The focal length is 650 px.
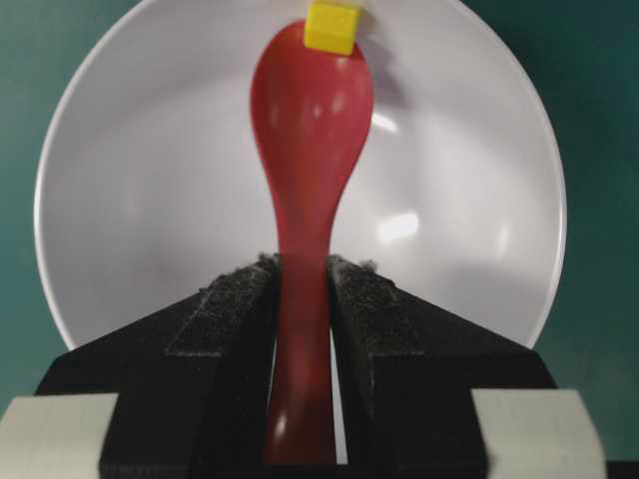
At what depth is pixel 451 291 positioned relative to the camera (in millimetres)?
222

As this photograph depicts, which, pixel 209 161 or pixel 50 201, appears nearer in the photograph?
pixel 50 201

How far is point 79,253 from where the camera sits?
206mm

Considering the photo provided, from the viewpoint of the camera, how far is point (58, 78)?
0.827 feet

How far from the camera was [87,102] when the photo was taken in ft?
0.612

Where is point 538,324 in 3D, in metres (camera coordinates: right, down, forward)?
(0.064, 0.022, 0.187)

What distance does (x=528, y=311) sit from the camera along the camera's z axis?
0.191 m

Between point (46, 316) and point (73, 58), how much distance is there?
4.15 inches

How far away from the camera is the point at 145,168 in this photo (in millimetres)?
213

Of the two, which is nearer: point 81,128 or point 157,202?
point 81,128

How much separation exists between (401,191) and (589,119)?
7.7 centimetres

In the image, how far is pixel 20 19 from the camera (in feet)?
0.819

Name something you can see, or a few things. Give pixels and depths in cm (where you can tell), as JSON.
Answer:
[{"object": "bowl", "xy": [150, 200], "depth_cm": 22.2}, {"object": "yellow block", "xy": [333, 25]}, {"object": "spoon", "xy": [308, 150]}]

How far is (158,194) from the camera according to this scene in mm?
223

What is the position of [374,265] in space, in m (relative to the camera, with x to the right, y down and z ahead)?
(0.022, 0.006, 0.235)

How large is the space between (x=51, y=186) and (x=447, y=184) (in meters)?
0.125

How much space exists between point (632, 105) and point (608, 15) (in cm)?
3.4
